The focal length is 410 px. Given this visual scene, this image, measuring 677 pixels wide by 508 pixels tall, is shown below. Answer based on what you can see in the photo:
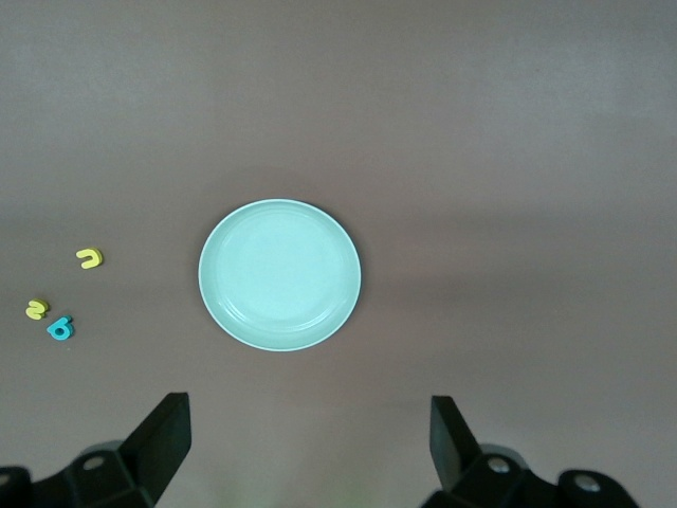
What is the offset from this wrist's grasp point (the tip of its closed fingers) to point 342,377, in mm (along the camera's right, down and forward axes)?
(12, 111, 412)

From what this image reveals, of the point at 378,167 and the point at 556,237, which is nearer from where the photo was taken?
the point at 378,167

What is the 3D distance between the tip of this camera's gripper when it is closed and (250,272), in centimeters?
37.2

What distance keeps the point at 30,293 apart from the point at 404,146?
1.652 feet

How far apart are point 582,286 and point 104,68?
0.648m

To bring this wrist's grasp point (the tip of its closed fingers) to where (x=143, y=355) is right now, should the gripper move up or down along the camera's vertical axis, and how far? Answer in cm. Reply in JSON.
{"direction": "down", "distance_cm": 7.4}

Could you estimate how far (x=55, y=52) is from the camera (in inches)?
17.25

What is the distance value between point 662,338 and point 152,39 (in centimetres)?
77.0

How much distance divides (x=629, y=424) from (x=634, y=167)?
39.9cm

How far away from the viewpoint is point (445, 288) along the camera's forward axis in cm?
54.3

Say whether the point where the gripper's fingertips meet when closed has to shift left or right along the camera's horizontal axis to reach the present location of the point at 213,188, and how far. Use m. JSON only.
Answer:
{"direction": "left", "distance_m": 0.142}

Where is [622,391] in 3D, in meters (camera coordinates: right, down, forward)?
(0.422, 0.203, 0.608)

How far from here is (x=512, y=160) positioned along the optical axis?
19.64 inches

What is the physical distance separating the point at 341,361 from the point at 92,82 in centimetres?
45.2

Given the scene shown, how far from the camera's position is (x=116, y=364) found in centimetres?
55.0

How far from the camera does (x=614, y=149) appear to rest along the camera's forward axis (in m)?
0.501

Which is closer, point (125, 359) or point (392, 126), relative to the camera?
point (392, 126)

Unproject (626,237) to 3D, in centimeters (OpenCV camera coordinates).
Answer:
(37.8, -2.4, 53.7)

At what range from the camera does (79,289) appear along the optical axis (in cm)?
51.6

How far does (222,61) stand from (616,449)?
79.2 cm

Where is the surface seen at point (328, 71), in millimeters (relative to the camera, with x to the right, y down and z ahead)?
(-14, -207, 459)

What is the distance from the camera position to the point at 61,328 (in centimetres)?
52.3

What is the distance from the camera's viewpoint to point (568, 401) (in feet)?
1.994

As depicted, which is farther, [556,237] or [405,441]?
[405,441]

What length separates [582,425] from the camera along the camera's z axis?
62.3cm

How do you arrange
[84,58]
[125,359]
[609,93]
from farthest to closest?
[125,359], [609,93], [84,58]

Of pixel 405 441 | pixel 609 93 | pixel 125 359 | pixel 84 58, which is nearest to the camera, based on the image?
pixel 84 58
